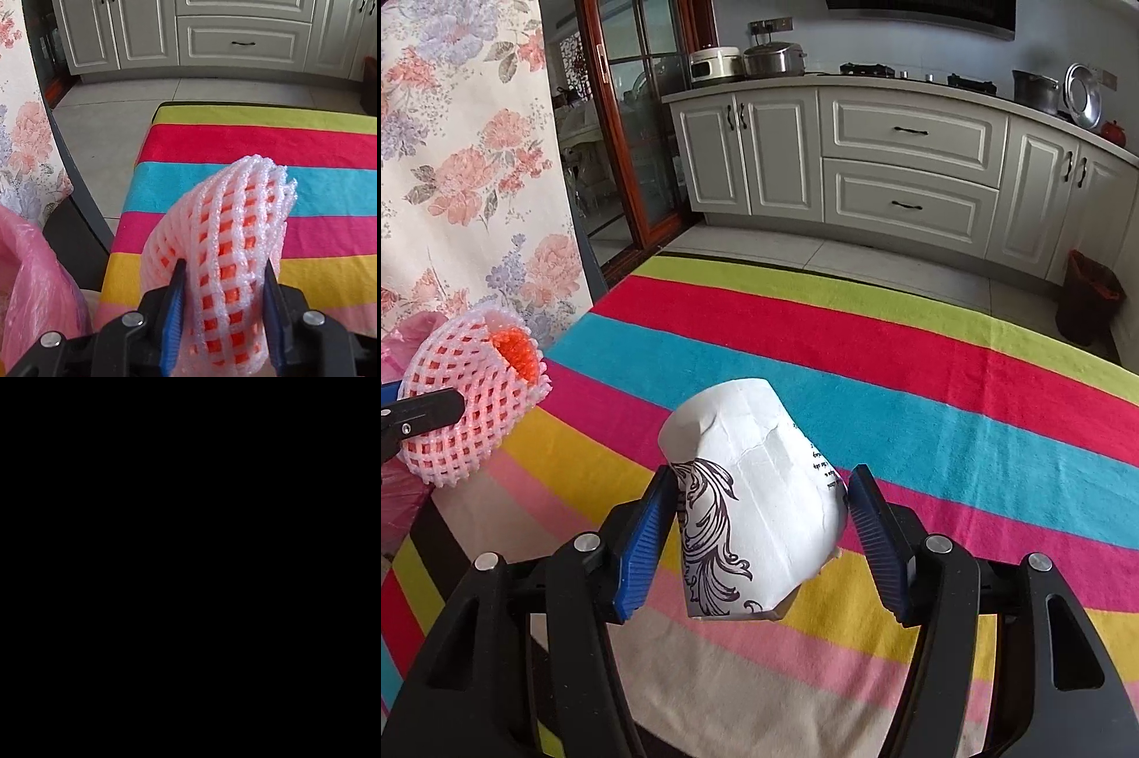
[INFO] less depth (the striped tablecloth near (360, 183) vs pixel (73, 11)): the striped tablecloth near (360, 183)
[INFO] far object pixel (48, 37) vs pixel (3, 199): pixel (48, 37)
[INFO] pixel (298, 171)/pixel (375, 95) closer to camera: pixel (298, 171)
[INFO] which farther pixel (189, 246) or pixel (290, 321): pixel (189, 246)
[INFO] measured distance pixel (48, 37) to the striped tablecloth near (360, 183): 2.065 m
